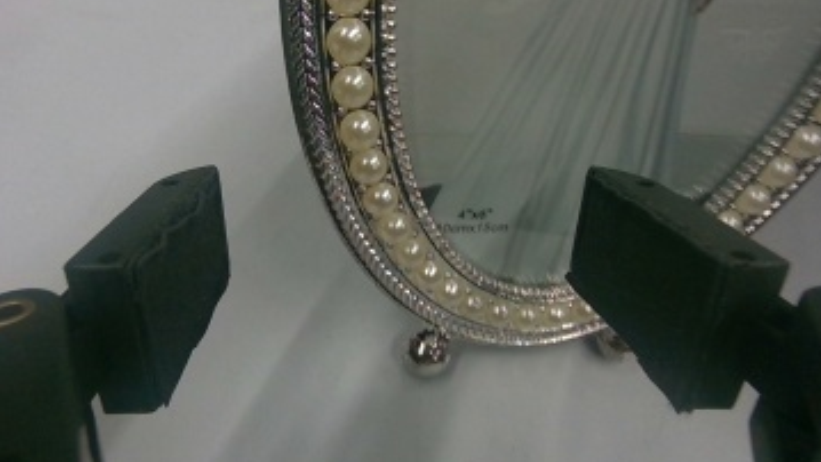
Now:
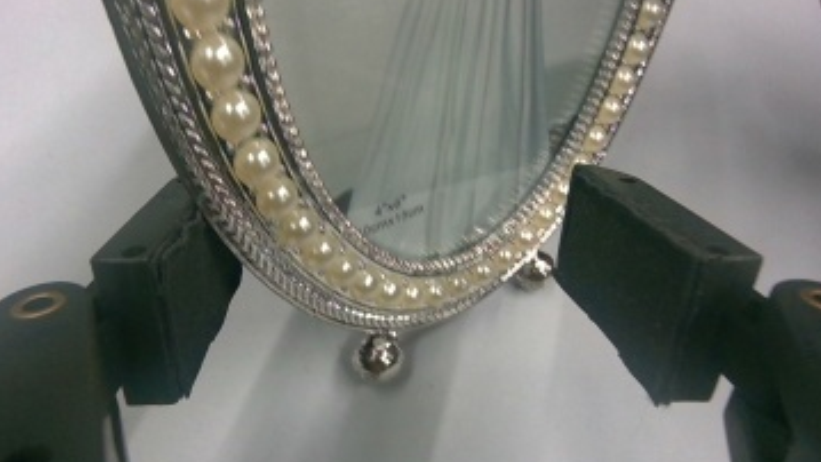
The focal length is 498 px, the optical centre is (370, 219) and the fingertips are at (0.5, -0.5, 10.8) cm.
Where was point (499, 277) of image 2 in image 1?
[574, 328]
